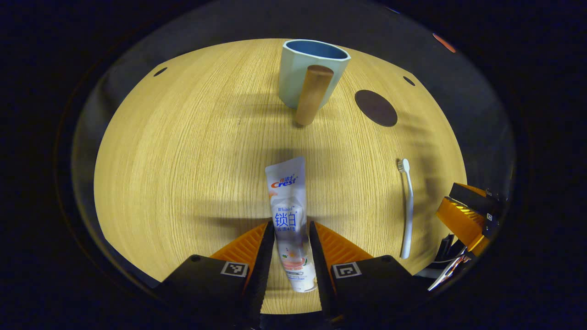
depth at the surface at (390,111): 8.9 inches.
the surface at (358,268) → the surface at (390,111) length: 11.8 inches.
the surface at (382,112) camera depth: 8.7 inches.
far object the surface at (245,157) vs the surface at (224,81): The surface at (224,81).
